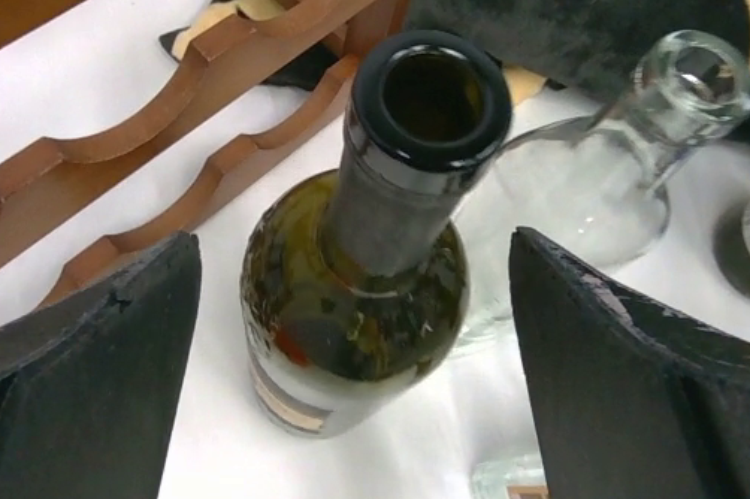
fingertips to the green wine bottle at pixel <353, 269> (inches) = 0.5
